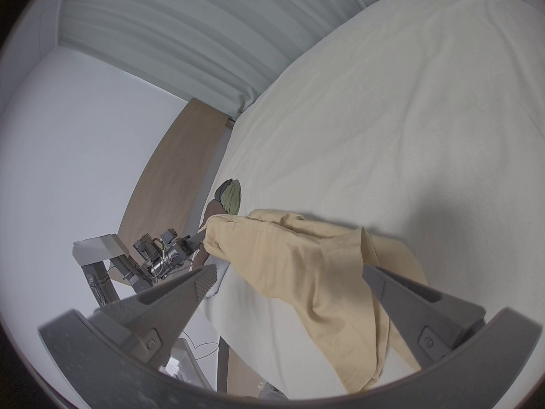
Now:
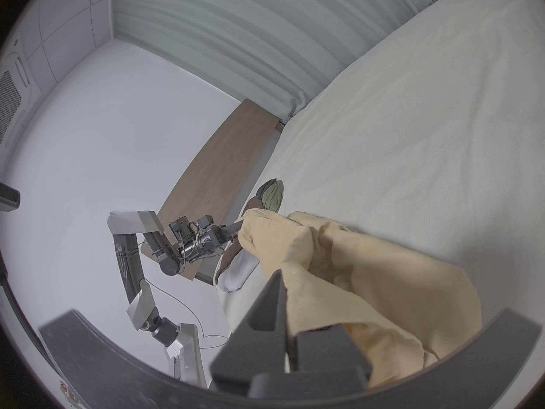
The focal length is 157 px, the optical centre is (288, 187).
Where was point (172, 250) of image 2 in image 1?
[142, 271]
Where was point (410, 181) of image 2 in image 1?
[352, 171]
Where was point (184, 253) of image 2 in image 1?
[154, 271]
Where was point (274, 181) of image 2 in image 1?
[230, 181]
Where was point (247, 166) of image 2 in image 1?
[201, 168]
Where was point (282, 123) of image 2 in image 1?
[232, 120]
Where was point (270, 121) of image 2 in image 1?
[219, 119]
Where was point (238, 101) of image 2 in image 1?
[184, 101]
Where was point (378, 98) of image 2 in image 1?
[323, 94]
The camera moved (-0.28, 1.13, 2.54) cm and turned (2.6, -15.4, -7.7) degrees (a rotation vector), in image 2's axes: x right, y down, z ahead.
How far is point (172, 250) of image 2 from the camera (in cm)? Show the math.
Same point in image 1: (142, 271)
Lens distortion: too large to triangulate
Estimated depth ≈ 37.0 cm
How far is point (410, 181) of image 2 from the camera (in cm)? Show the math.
Same point in image 1: (352, 171)
Lens distortion: too large to triangulate
Estimated depth ≈ 19.3 cm
